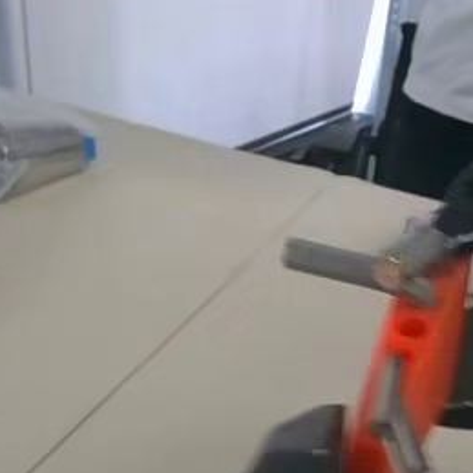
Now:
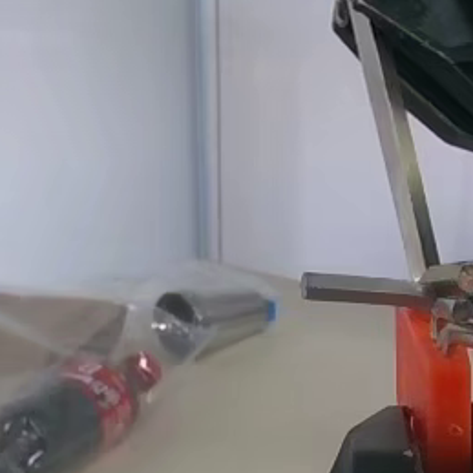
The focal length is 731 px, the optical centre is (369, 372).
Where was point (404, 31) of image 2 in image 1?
moved
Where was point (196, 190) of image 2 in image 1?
out of view
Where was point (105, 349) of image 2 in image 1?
out of view
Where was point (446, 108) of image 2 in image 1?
on the gripper
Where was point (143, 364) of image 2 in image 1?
out of view
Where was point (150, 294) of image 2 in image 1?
out of view
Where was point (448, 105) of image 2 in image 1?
on the gripper
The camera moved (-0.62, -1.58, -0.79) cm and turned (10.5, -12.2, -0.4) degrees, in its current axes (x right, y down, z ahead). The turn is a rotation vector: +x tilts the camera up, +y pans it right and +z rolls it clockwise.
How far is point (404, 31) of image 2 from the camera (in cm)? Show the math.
Match in image 1: it moved, so can't triangulate
Estimated depth ≈ 9.4 cm
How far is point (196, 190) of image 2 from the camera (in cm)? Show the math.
Match in image 1: out of view, so can't triangulate
Estimated depth ≈ 114.2 cm
